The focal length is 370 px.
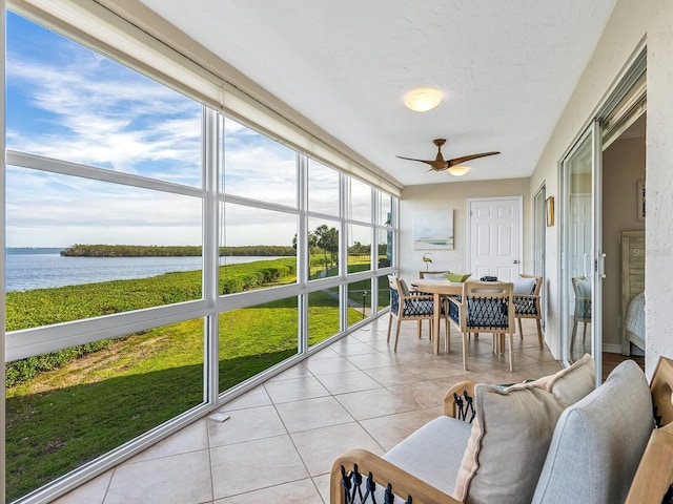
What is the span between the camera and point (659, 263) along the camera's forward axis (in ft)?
4.58

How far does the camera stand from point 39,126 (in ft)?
5.66

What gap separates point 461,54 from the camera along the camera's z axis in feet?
7.82

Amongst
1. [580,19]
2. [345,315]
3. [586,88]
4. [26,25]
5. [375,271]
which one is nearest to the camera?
[26,25]

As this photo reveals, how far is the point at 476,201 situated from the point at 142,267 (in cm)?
592

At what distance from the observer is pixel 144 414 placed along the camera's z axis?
2543 millimetres

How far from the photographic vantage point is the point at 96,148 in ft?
6.33

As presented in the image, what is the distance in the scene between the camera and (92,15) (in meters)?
1.72

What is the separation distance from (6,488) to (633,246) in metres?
5.00

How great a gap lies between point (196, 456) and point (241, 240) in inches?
61.5

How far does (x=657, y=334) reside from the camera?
1435 millimetres

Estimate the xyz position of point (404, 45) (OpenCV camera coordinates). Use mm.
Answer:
(418, -1272, 2277)

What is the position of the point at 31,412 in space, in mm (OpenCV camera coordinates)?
(-1591, 835, 1927)

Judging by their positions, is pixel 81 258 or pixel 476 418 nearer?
pixel 476 418

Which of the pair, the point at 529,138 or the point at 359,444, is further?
the point at 529,138

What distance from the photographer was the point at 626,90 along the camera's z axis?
1905 mm

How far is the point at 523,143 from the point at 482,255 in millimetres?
2723

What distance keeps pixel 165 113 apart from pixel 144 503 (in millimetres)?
2177

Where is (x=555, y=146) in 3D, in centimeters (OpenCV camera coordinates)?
(223, -107, 376)

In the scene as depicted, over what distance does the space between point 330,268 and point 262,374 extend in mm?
1721

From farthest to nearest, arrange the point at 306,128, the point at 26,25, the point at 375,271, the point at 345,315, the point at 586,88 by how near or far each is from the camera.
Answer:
1. the point at 375,271
2. the point at 345,315
3. the point at 306,128
4. the point at 586,88
5. the point at 26,25

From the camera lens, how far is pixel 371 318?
19.1ft

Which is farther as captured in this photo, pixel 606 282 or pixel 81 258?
pixel 606 282
